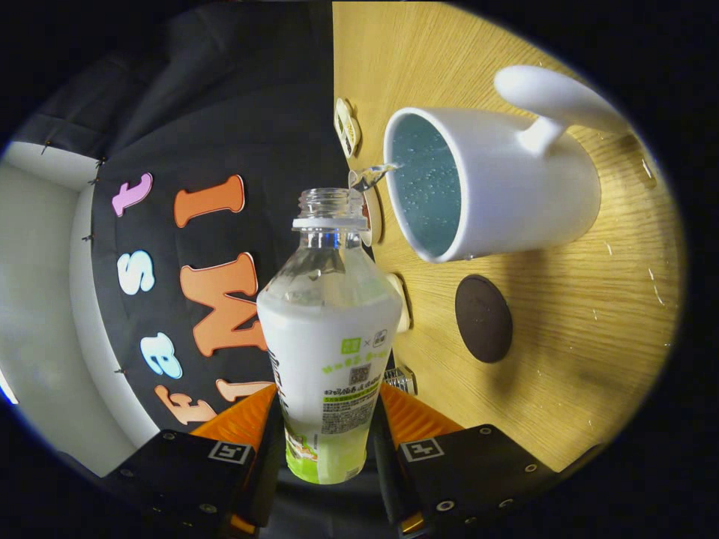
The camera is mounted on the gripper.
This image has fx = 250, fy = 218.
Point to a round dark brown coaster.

483,318

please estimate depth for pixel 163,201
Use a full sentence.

The image puts pixel 163,201 at a depth of 68.4 centimeters.

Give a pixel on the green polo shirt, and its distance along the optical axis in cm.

I can't tell, because I don't see any green polo shirt.

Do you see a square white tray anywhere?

no

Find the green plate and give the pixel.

I can't find the green plate in this picture.

